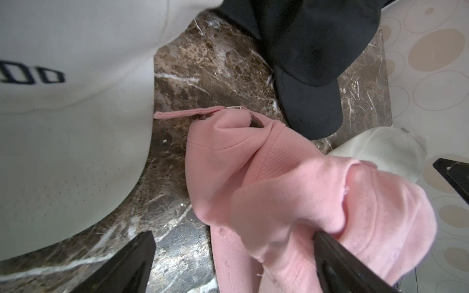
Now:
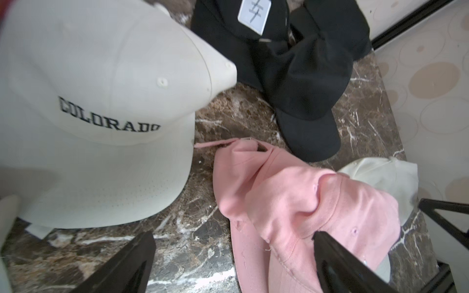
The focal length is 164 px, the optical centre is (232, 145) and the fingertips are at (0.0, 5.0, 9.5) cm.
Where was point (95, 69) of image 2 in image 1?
out of view
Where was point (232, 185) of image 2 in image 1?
[215, 178]
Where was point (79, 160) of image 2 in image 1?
out of view
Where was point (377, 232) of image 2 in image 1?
[418, 249]
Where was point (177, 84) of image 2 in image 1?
out of view
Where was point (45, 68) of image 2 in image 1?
out of view
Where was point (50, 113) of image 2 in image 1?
out of view
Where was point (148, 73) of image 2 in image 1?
out of view
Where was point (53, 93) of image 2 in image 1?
out of view
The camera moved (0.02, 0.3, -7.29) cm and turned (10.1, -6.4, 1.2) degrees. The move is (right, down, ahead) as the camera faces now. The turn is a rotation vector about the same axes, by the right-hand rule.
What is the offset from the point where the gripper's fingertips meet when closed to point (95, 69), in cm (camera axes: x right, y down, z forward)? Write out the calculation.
Same point in image 1: out of view, so can't triangulate
Depth ≈ 11.1 cm
Right of the camera ≈ -9.3 cm
Down from the camera ≈ -4.8 cm
From the fingertips = (right, down, depth) − fingertips = (-9.3, -4.8, 11.1) − (0.0, 5.0, 9.5) = (-9.3, -9.8, 1.6) cm
Between the fingers? no
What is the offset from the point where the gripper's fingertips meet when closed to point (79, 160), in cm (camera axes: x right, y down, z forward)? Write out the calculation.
Same point in image 1: out of view, so can't triangulate
Depth ≈ 16.7 cm
Right of the camera = (x − centre x) × depth ÷ focal length = (79 − 232) × 16.7 ÷ 164 = -15.6 cm
Down from the camera = (y − centre y) × depth ÷ focal length = (160 − 145) × 16.7 ÷ 164 = 1.5 cm
From the fingertips = (right, down, depth) − fingertips = (-15.6, 1.5, 16.7) − (0.0, 5.0, 9.5) = (-15.6, -3.5, 7.2) cm
Between the fingers? no
